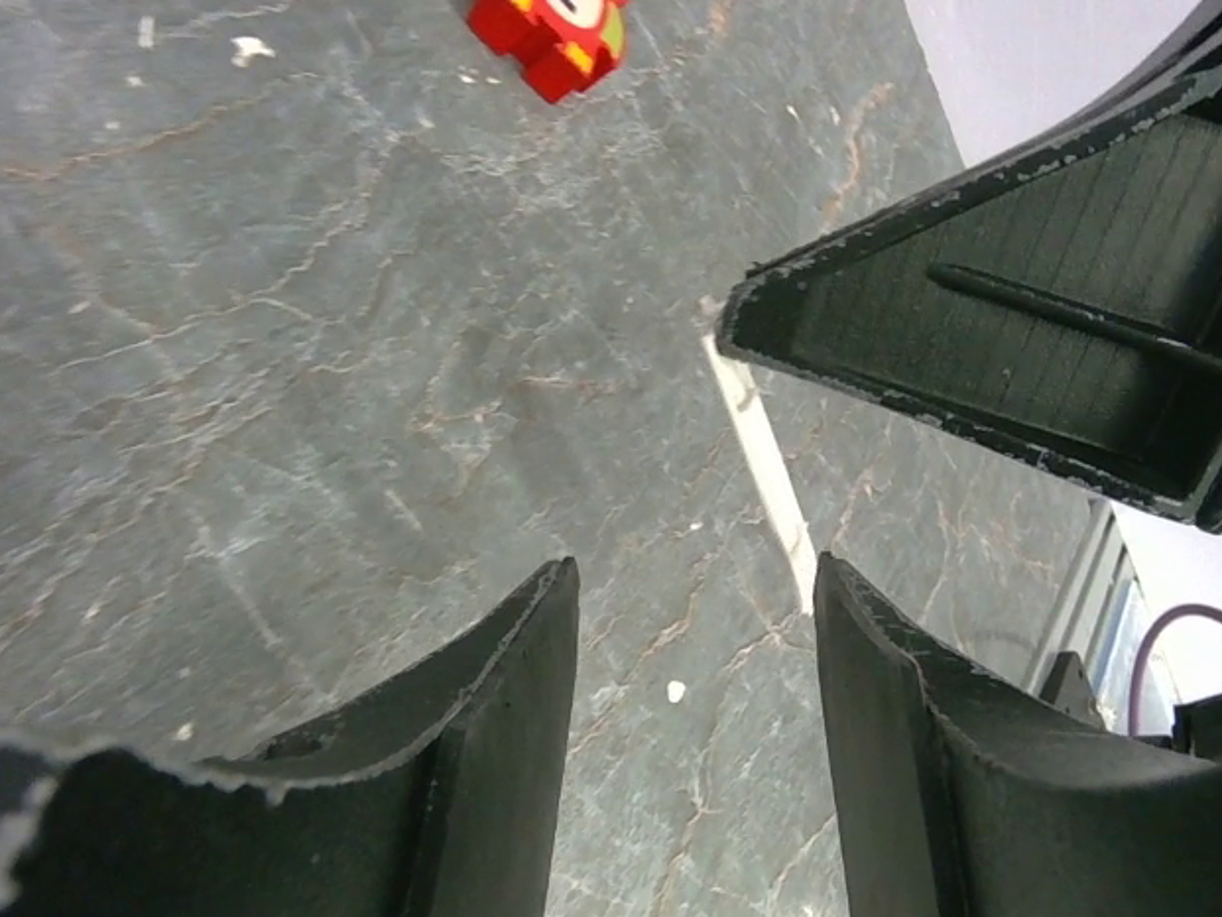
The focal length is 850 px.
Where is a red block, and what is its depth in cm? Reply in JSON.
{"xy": [559, 50], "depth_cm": 25.9}
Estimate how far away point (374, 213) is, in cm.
21.5
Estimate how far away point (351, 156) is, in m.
0.213
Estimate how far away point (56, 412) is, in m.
0.153
